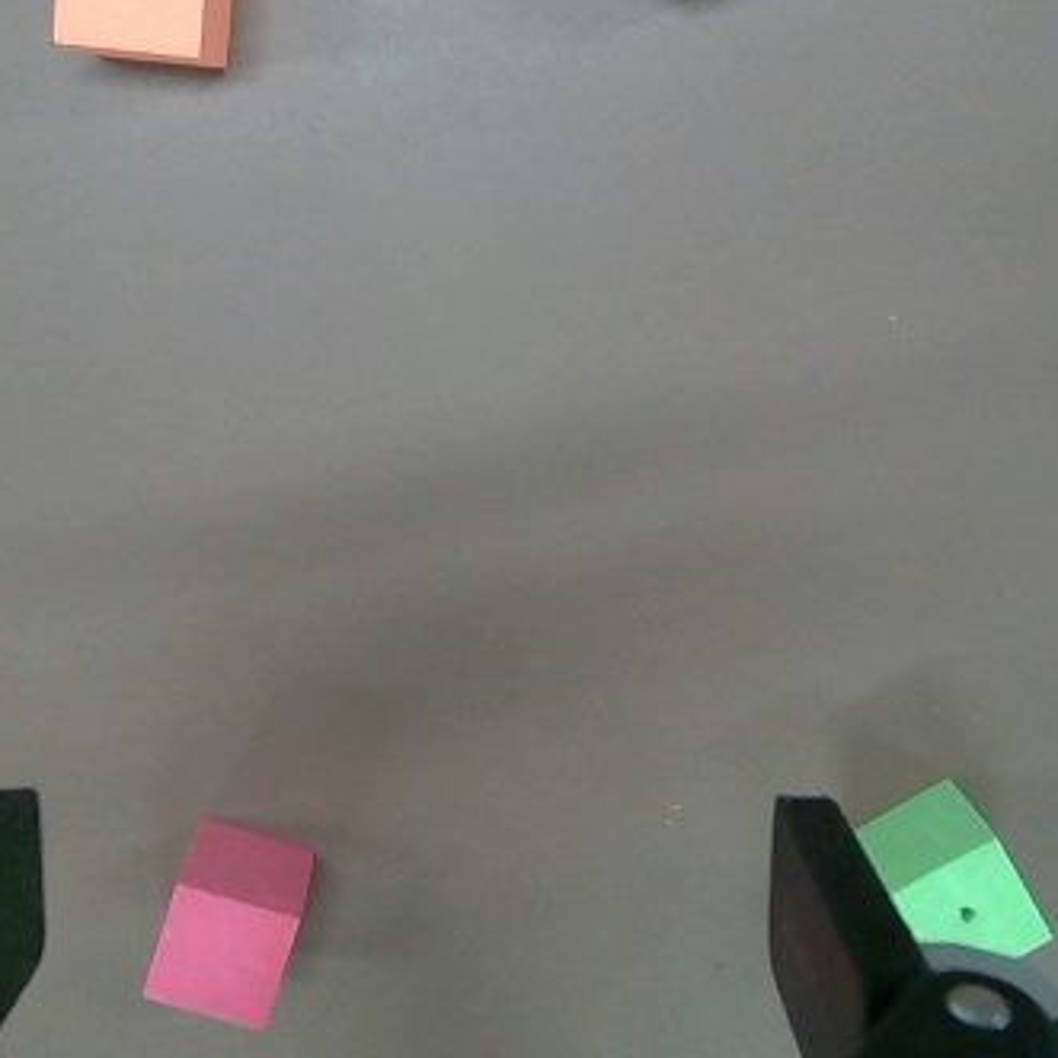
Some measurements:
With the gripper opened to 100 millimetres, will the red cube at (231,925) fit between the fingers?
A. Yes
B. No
A.

